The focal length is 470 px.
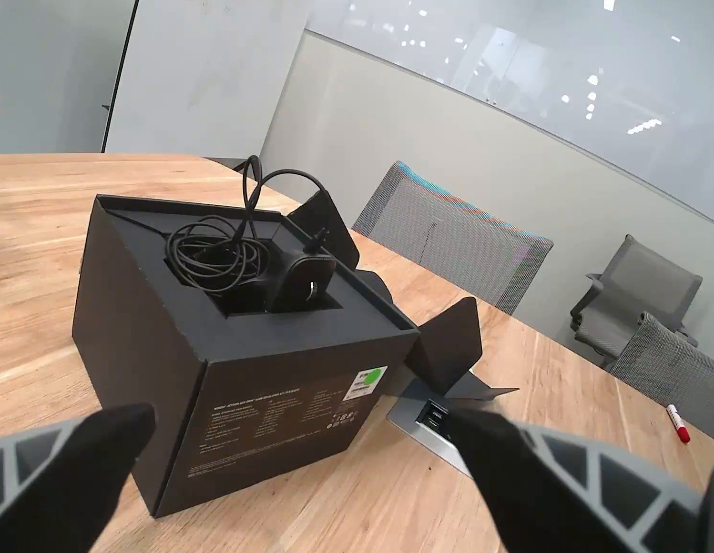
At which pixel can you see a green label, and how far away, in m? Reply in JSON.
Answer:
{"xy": [370, 377], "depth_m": 0.403}

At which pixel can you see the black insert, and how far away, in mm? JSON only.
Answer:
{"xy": [145, 246], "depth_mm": 346}

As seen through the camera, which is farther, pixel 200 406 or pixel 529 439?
pixel 200 406

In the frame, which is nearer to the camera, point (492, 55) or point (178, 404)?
point (178, 404)

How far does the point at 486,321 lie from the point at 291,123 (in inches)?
96.87

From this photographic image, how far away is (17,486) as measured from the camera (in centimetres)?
6.0

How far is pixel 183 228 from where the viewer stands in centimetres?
38.6

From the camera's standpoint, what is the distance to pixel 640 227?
241.6 centimetres

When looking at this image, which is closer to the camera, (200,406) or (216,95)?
(200,406)

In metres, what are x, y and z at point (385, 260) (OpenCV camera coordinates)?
(0.066, -0.039, 1.033)

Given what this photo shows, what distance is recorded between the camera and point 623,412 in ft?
2.832

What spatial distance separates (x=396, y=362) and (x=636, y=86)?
2.552 metres

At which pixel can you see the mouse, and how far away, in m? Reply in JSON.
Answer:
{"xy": [301, 287], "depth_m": 0.361}

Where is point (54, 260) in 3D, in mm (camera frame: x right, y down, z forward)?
(-370, -22, 517)

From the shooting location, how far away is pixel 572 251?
8.435 ft

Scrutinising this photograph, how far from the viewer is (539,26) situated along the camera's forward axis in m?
2.399

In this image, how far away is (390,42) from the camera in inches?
106.34

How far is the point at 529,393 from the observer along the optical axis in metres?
0.767

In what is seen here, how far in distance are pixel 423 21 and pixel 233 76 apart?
1.127 m

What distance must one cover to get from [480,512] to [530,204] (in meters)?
2.389
